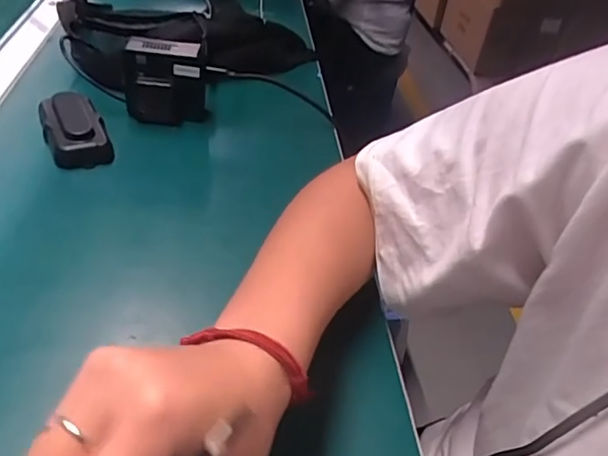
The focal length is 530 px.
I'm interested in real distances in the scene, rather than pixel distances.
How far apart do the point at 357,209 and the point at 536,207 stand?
0.421ft

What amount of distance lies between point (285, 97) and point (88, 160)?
0.671ft

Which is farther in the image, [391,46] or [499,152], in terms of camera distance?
[391,46]

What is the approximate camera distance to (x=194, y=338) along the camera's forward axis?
9.71 inches

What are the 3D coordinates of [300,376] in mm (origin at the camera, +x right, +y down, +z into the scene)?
(-2, 67, 239)

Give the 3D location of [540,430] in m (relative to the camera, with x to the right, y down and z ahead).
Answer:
(0.122, 0.104, 0.273)

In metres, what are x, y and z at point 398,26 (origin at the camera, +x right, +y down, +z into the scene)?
(0.242, -0.517, 1.356)

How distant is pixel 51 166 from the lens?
0.469 meters

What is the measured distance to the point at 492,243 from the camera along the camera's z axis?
258mm

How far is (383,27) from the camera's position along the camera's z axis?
1.327 meters

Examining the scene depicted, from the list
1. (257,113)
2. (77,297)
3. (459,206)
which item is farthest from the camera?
(257,113)

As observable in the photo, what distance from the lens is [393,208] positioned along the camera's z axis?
321mm

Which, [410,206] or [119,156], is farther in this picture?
[119,156]

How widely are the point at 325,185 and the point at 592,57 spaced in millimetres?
183

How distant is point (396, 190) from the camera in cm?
32.1

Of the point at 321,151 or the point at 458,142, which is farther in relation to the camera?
the point at 321,151

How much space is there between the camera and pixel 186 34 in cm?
60.4

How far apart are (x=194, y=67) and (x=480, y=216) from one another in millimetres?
350

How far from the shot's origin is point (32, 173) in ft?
1.504

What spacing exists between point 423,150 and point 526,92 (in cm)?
6.8

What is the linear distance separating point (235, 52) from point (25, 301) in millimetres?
388

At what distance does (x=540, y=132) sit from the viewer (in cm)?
23.5

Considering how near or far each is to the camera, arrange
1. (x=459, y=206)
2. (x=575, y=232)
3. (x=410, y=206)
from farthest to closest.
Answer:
1. (x=410, y=206)
2. (x=459, y=206)
3. (x=575, y=232)
